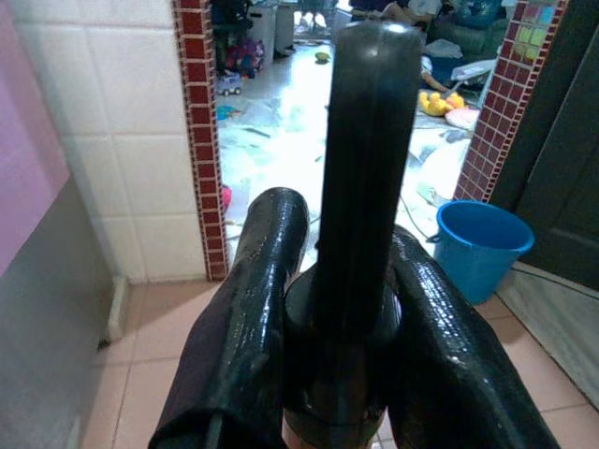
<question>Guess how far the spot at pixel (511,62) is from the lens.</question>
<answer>~111.8 cm</answer>
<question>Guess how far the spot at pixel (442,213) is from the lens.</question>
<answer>~117.2 cm</answer>
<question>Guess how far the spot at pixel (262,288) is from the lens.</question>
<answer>~6.4 cm</answer>
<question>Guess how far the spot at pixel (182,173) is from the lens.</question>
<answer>~99.6 cm</answer>
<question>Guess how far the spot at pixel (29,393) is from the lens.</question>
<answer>~64.6 cm</answer>
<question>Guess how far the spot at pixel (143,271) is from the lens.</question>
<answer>~116.8 cm</answer>
